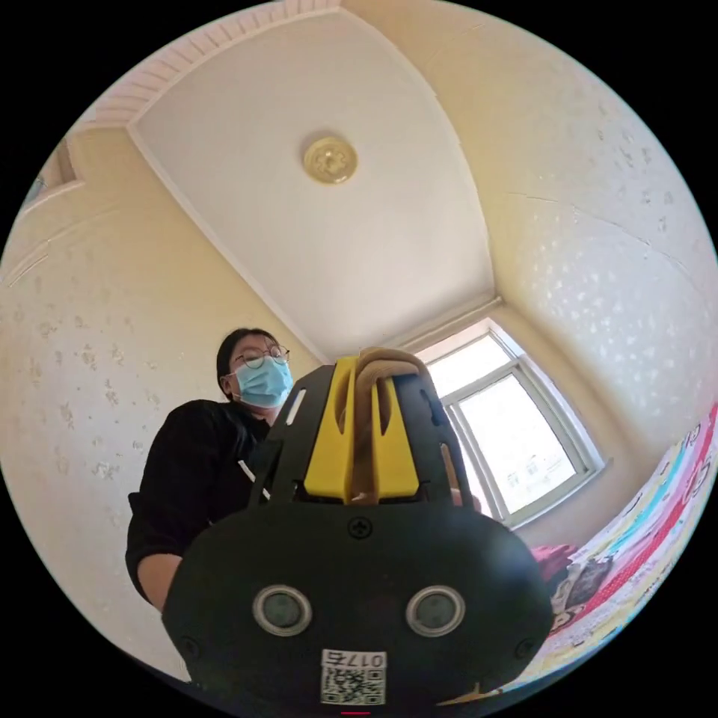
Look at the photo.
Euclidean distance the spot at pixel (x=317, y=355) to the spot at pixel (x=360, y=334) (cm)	58
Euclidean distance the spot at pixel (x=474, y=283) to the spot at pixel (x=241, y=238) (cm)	239
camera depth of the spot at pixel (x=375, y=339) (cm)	244
